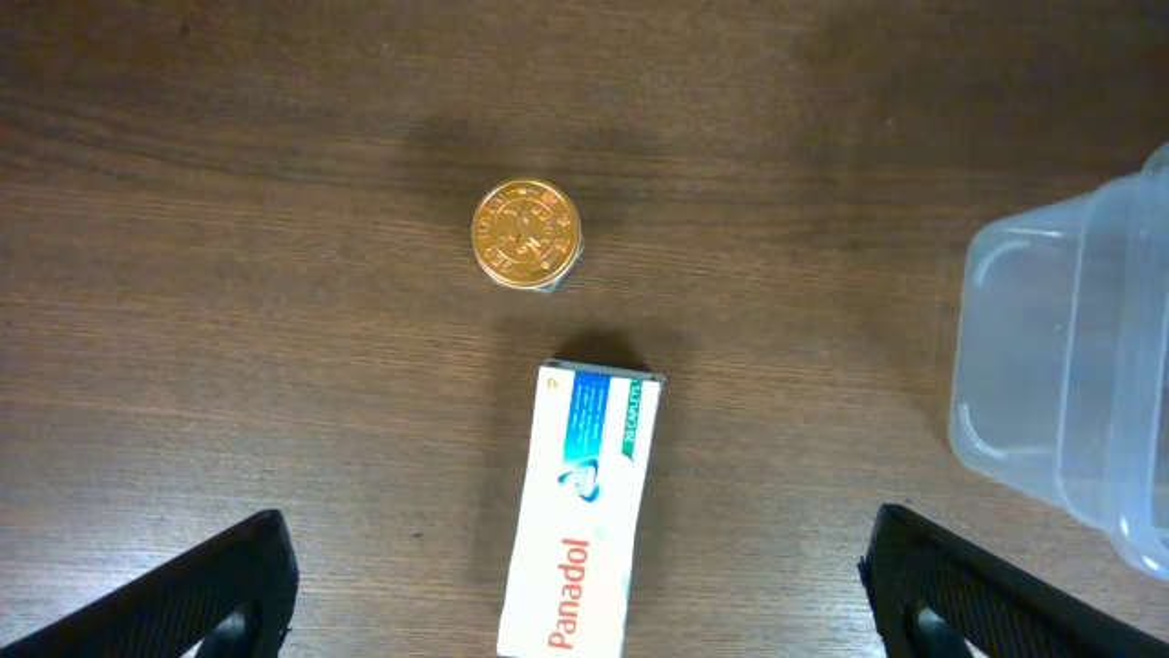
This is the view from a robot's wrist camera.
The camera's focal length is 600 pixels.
> how far away is the gold-lidded small jar from the camera in this shot
Roughly is fine.
Close to 21 cm.
> I'm wondering whether the gold-lidded small jar is less wide than 7 cm. Write 1 for yes and 0 for no.
1
> The white Panadol box located at (567, 602) from the gold-lidded small jar located at (525, 225), distance? Roughly is fine.
~15 cm
> the depth at the container located at (1069, 421)? Roughly is fine.
Roughly 20 cm.
